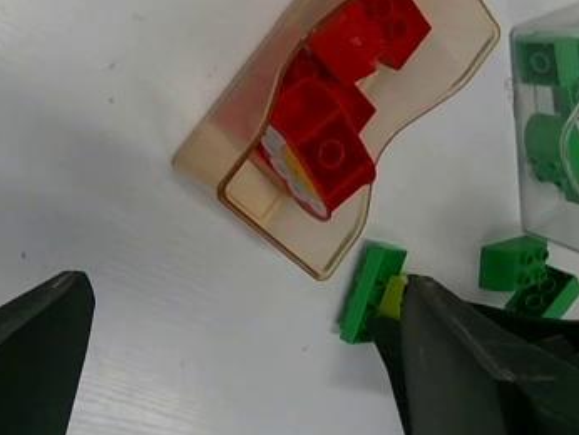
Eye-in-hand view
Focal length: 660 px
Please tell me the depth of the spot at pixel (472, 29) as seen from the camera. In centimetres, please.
34.7 cm

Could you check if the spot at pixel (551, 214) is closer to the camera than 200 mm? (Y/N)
N

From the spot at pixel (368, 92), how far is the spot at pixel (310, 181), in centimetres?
10.7 cm

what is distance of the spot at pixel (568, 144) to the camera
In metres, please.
0.437 m

